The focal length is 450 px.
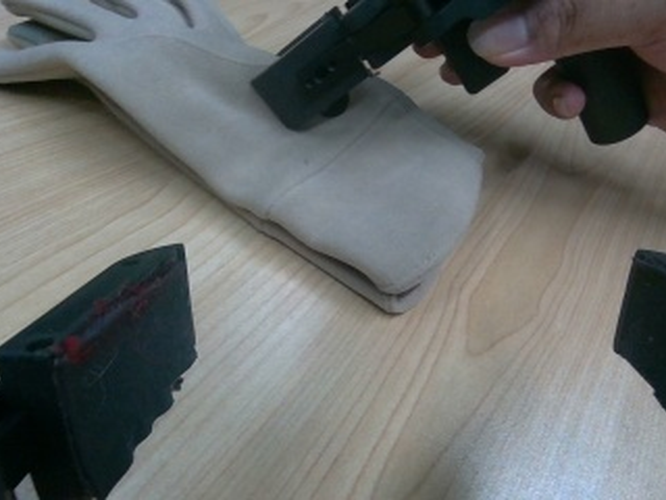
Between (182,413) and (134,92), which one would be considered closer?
(182,413)

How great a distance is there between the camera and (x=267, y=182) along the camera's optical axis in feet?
0.550

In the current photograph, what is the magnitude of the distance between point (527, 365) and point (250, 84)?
13.7 cm

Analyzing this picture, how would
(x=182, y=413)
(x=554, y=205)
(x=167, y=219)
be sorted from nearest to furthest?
(x=182, y=413)
(x=167, y=219)
(x=554, y=205)

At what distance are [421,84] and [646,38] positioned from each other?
0.451ft

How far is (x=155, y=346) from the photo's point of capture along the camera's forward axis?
0.244 ft

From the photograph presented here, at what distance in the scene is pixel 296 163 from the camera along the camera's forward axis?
170 millimetres

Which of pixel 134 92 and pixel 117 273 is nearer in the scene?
pixel 117 273

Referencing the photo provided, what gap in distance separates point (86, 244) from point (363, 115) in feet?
0.362

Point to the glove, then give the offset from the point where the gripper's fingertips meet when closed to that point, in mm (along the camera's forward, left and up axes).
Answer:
[338, 178], offset (55, 15, 33)

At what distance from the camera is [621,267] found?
0.579ft

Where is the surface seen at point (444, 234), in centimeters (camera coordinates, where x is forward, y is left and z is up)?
(15.5, -3.9, 0.5)

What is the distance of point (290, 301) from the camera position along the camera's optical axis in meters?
0.149

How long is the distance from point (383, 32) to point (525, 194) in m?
0.105

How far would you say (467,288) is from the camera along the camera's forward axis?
0.525ft

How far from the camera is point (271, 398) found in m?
0.125

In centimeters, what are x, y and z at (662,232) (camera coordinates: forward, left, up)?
(19.5, -15.0, 0.8)

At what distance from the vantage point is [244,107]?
0.177m
